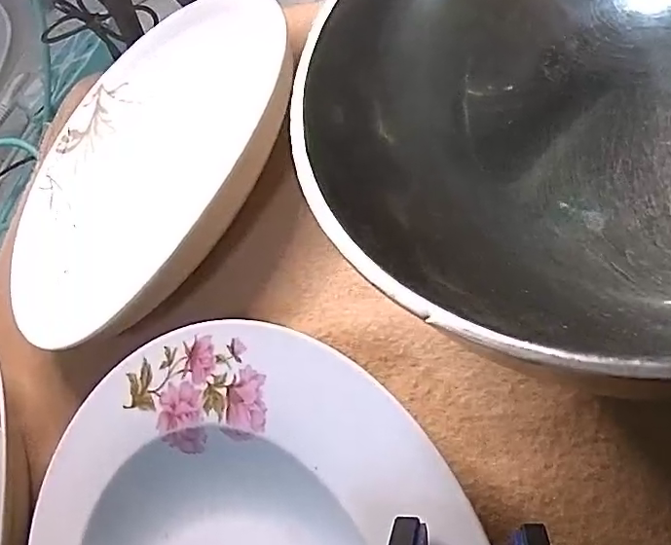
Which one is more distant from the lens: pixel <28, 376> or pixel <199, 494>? pixel <28, 376>
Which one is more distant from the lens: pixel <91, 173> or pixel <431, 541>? pixel <91, 173>
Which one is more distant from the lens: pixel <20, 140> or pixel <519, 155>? pixel <20, 140>
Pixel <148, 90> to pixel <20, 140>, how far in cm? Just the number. 17.1
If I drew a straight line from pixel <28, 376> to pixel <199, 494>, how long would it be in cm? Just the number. 16.6
